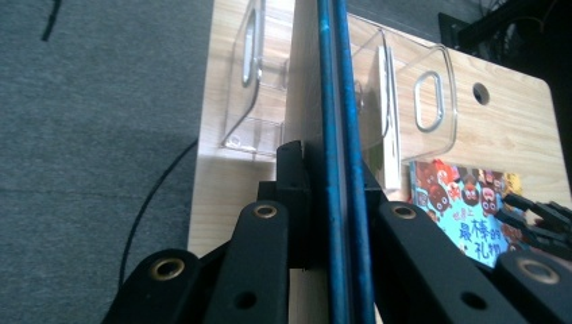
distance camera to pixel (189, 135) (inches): 40
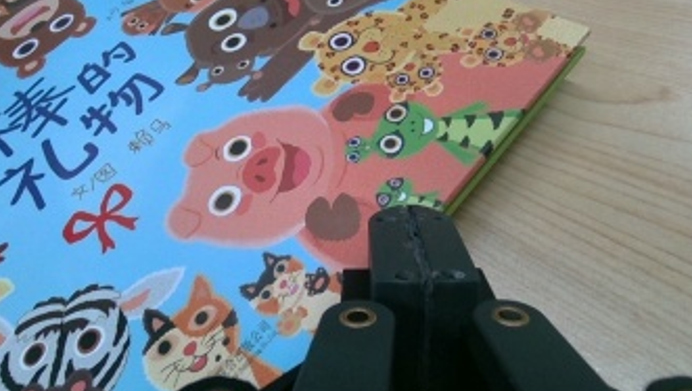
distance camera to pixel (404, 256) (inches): 3
